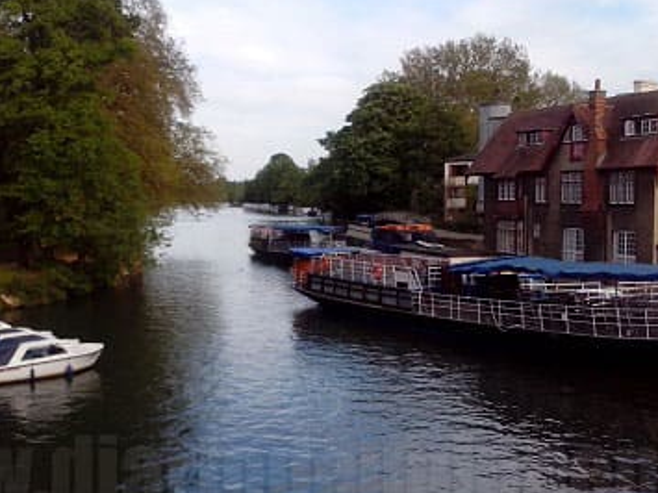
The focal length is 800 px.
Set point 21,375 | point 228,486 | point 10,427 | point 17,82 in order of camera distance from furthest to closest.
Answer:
point 17,82 → point 21,375 → point 10,427 → point 228,486

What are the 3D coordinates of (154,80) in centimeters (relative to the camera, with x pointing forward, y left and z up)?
(6710, 1488, 1416)

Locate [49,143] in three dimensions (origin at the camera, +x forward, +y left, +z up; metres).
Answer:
(53.57, 19.29, 7.10)

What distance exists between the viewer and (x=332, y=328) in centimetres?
5029

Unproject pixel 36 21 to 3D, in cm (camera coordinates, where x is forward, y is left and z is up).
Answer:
(5592, 2109, 1624)

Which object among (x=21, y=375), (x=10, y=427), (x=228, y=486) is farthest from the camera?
(x=21, y=375)

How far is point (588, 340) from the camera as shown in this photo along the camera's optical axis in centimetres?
3927

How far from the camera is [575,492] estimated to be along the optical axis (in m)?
24.3

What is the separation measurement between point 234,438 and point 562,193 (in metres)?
40.7

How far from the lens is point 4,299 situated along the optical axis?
2112 inches

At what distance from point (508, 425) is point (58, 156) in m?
37.2

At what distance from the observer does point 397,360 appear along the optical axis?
135ft

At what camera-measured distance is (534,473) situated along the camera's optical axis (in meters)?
25.7

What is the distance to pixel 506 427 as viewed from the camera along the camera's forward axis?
99.5 feet

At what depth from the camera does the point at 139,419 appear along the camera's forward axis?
29639 mm

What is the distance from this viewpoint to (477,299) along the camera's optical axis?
45.0 metres

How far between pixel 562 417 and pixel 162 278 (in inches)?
1925

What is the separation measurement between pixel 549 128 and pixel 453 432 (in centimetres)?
4105

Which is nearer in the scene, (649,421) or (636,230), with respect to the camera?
(649,421)

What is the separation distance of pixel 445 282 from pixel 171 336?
17.3 metres

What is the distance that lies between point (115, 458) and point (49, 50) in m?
38.4

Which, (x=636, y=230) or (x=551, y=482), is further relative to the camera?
(x=636, y=230)

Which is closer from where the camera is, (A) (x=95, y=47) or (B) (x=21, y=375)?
(B) (x=21, y=375)
